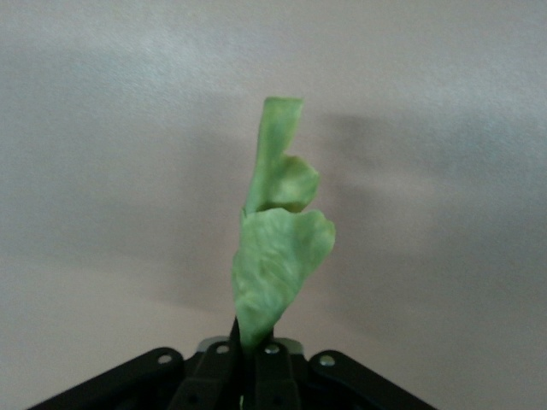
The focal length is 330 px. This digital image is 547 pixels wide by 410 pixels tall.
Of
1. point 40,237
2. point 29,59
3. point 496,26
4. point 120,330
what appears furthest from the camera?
point 120,330

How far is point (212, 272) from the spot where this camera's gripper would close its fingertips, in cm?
8.4

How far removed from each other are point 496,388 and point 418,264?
0.415 ft

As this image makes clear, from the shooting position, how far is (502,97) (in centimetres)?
19.1

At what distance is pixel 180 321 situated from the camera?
255 mm

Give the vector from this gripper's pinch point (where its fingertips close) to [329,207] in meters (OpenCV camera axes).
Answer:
(0.045, -0.063, 0.054)

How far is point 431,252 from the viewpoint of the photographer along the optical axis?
22.3 cm

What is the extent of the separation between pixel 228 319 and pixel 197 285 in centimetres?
3.6

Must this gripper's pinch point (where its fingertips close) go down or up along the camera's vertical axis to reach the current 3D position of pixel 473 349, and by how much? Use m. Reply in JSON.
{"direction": "down", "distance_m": 0.043}

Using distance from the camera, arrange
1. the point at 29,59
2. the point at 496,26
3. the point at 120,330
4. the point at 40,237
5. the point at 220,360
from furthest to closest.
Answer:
the point at 120,330, the point at 40,237, the point at 29,59, the point at 496,26, the point at 220,360

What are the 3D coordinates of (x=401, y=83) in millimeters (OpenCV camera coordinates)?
(73, -73, 192)

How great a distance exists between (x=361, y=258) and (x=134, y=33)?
7.93 inches

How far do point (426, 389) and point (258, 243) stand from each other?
0.740 ft

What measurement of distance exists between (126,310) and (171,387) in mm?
172

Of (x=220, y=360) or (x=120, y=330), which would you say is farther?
(x=120, y=330)

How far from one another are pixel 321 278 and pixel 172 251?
0.355 ft

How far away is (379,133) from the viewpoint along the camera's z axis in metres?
0.20

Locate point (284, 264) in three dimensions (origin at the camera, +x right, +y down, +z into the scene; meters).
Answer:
(0.003, 0.021, 0.123)

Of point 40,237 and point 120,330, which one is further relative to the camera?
point 120,330

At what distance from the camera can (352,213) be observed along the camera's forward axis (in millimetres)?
219

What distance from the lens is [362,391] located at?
9.4cm

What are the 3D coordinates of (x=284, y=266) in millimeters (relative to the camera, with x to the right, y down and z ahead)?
(3, 22, 123)

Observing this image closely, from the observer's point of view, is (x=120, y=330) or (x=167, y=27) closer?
(x=167, y=27)

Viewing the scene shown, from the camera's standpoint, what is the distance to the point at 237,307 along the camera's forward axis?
0.13m

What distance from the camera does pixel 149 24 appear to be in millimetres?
192

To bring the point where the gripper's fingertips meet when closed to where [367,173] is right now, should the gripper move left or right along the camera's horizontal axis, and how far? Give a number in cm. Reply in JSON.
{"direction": "right", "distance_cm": 6.8}

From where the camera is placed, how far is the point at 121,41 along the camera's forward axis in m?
0.20
